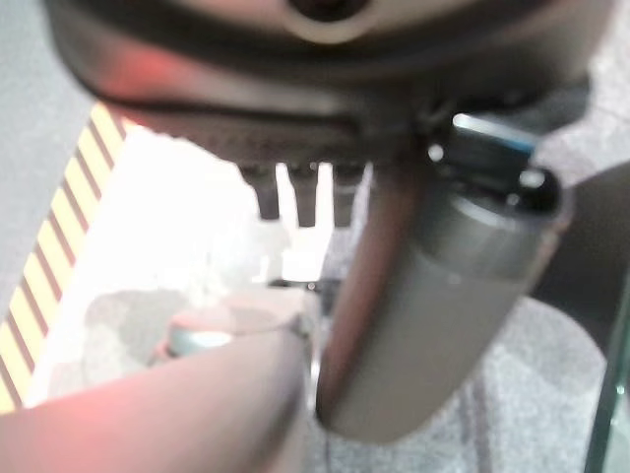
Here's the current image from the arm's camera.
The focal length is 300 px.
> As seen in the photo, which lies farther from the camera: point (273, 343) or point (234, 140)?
point (273, 343)
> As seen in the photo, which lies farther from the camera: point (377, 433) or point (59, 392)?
point (59, 392)
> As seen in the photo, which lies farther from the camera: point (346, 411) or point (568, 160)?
point (568, 160)
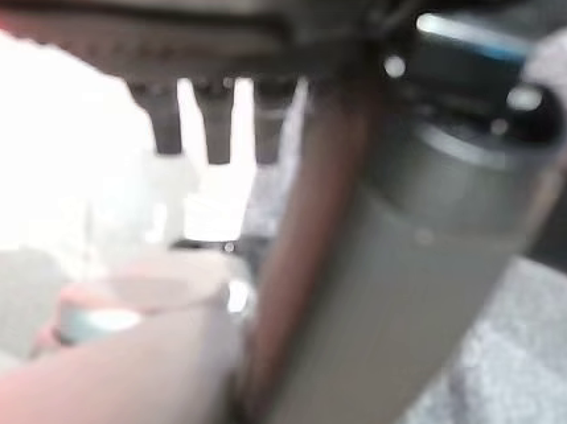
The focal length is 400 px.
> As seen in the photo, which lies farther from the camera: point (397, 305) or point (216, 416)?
point (216, 416)
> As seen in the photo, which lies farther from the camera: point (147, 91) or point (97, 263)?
point (97, 263)
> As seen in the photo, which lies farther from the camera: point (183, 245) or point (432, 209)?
point (183, 245)
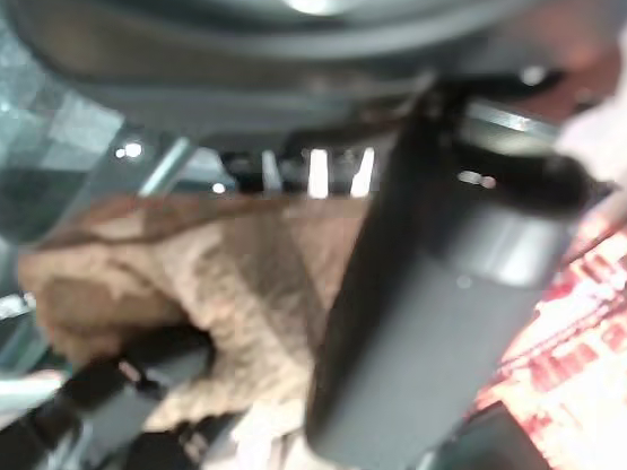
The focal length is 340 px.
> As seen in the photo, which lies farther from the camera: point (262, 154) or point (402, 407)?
point (262, 154)
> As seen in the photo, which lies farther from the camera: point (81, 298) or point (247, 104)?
point (81, 298)
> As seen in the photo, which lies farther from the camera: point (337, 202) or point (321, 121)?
point (337, 202)
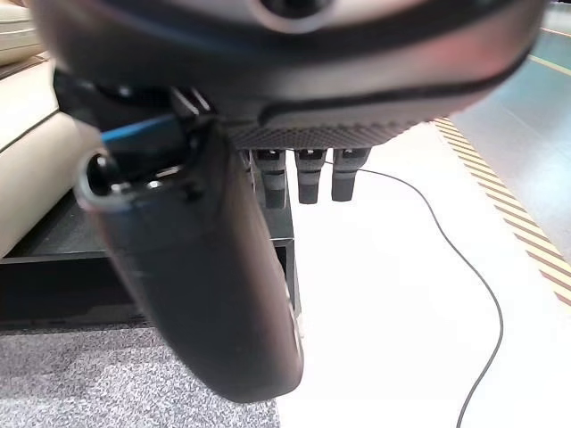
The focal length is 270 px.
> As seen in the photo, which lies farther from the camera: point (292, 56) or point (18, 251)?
point (18, 251)
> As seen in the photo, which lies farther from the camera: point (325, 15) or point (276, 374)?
point (276, 374)
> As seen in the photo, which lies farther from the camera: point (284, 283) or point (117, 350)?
point (117, 350)
